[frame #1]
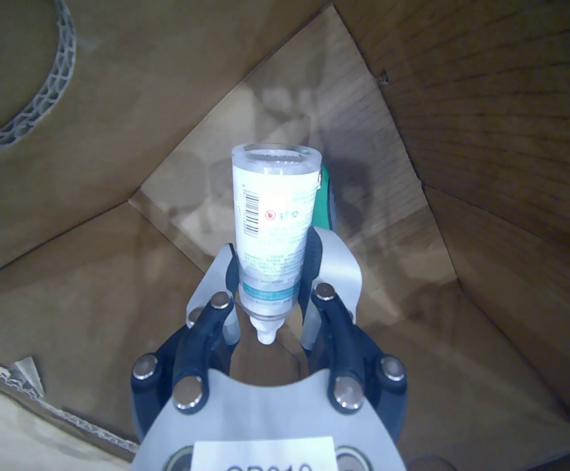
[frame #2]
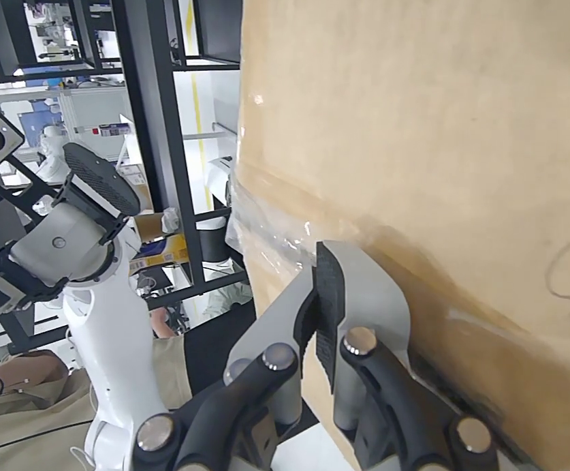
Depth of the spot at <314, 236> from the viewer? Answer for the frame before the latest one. The camera is 10.9 centimeters from the spot at <314, 236>.
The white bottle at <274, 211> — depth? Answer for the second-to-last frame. 9.0 centimeters or so.
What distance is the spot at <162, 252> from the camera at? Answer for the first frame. The spot at <162, 252> sits about 20.2 centimeters away.
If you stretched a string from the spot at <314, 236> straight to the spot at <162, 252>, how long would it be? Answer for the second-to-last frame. My estimate is 16.1 centimeters.
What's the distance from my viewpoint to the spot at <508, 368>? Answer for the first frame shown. I'd say 16.6 centimeters.
